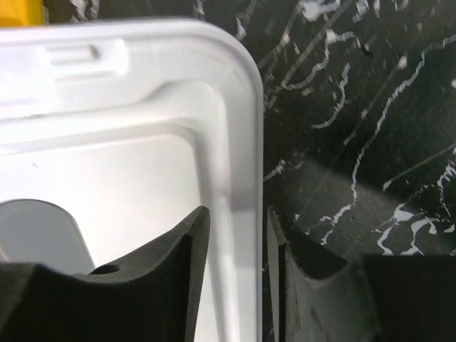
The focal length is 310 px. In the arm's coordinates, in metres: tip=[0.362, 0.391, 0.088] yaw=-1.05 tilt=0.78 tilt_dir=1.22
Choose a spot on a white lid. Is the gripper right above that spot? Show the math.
White lid: pixel (105, 111)
Where the gripper would land: (251, 202)
Offset right in the picture: about -0.047 m
Offset up in the picture: about 0.048 m
Picture right, in the arm's axes = (cos(yaw), sin(yaw)) = (cos(-1.05), sin(-1.05)) = (0.498, -0.867)
Picture up, in the arm's axes = (-sin(yaw), cos(yaw)) = (0.867, 0.498)
Move = offset right * picture right + offset up * picture up = -0.047 * (0.498, -0.867) + 0.048 * (0.867, 0.498) = (0.018, 0.065) m
New position = tip + move = (0.362, 0.391) + (0.018, 0.065) = (0.380, 0.456) m
Length of the move = sqrt(0.018^2 + 0.065^2) = 0.067 m
Lined up (within 0.02 m)? 0.067 >= 0.02, so no
